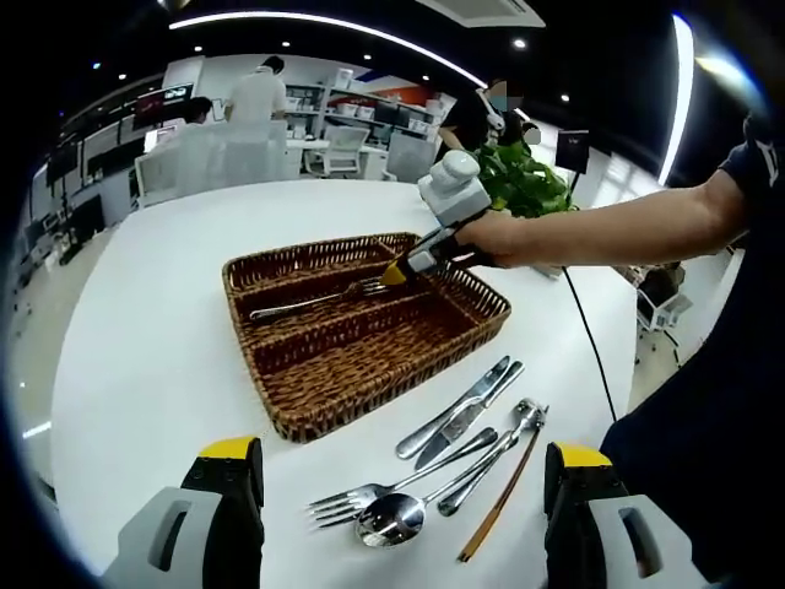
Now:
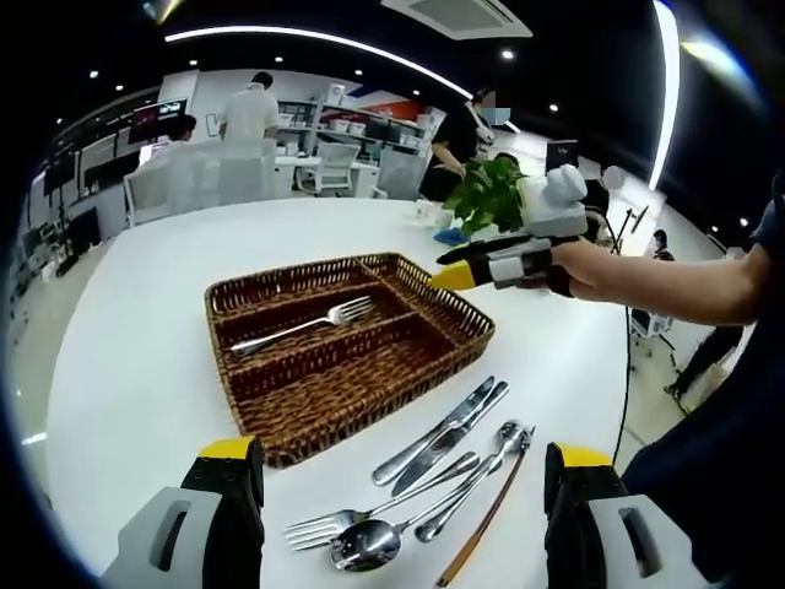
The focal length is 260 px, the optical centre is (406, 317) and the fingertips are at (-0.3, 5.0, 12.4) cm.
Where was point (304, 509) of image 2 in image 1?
[328, 484]
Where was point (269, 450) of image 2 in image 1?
[296, 423]
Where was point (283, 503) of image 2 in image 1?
[308, 479]
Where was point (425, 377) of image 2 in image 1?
[446, 353]
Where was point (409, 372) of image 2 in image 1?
[430, 348]
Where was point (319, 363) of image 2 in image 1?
[341, 338]
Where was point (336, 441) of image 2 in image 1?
[360, 414]
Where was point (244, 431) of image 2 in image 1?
[269, 404]
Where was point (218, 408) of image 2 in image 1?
[240, 382]
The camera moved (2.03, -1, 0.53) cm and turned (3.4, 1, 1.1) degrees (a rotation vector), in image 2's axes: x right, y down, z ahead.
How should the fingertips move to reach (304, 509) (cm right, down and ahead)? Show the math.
In image 1: (328, 484)
Lens distortion: too large to triangulate
Depth ≈ 16.0 cm
Right of the camera ≈ -8.6 cm
Down from the camera ≈ 16.1 cm
From the fingertips = (right, down, depth) - fingertips = (-8.6, 16.1, 16.0) - (-0.3, 5.0, 12.4) = (-8.3, 11.1, 3.6) cm
If I closed now, would that point be between the fingertips? no
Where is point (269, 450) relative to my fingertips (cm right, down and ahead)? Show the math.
In image 1: (296, 423)
Lens distortion: too large to triangulate
Depth ≈ 15.6 cm
Right of the camera ≈ -10.3 cm
Down from the camera ≈ 10.0 cm
From the fingertips = (right, down, depth) - fingertips = (-10.3, 10.0, 15.6) - (-0.3, 5.0, 12.4) = (-10.0, 5.0, 3.2) cm
If I closed now, would that point be between the fingertips? no
